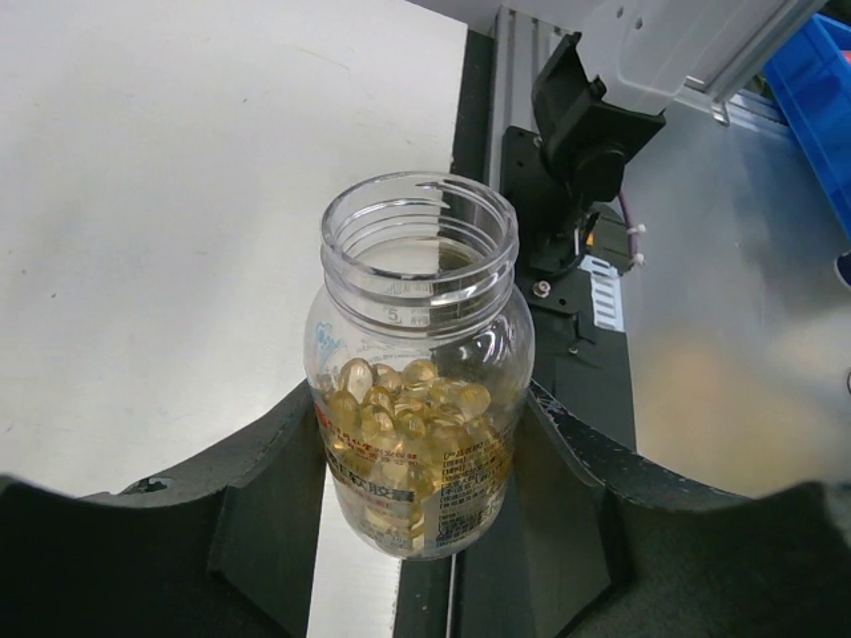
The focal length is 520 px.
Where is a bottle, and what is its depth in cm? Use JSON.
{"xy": [420, 338], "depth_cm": 9.9}
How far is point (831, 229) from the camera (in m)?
0.606
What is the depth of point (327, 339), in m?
0.106
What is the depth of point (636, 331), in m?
0.445
